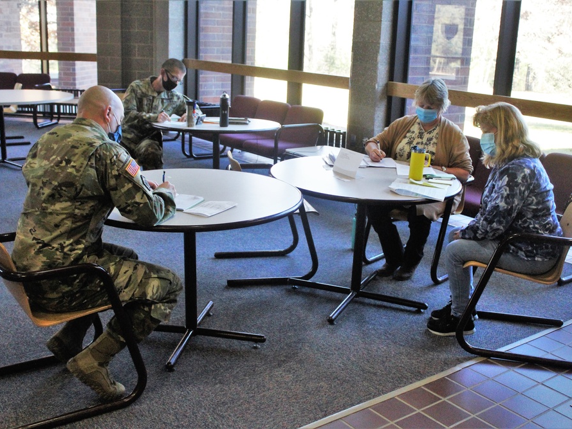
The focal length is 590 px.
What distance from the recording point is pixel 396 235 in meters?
3.58

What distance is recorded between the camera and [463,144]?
3.50 m

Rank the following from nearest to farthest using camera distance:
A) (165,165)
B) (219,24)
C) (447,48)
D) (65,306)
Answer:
(65,306) → (447,48) → (165,165) → (219,24)

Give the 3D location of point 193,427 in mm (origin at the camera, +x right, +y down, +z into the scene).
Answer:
(-332, 767, 2136)

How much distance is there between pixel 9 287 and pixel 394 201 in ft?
5.44

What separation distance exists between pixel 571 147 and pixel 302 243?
2122 millimetres

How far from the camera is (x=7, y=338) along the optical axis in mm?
2729

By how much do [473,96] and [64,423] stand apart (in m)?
3.73

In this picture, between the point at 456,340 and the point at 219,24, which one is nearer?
the point at 456,340

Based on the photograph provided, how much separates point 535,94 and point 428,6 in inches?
50.0

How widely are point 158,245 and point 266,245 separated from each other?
0.74 metres

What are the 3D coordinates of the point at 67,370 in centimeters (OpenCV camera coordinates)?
(-91, 65, 248)

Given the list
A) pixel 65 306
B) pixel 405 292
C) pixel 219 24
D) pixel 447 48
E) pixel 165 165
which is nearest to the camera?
pixel 65 306

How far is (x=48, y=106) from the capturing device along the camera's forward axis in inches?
388

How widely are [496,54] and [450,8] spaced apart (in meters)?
0.66

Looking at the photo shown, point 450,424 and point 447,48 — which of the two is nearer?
point 450,424

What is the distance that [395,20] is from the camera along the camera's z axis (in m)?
5.06

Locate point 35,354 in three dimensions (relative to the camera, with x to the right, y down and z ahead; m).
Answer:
(-1.10, 0.61, 2.60)

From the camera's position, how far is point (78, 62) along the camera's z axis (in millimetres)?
10049

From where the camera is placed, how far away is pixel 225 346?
2.73 meters

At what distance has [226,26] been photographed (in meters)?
7.82

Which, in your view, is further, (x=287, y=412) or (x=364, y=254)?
(x=364, y=254)

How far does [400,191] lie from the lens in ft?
9.36
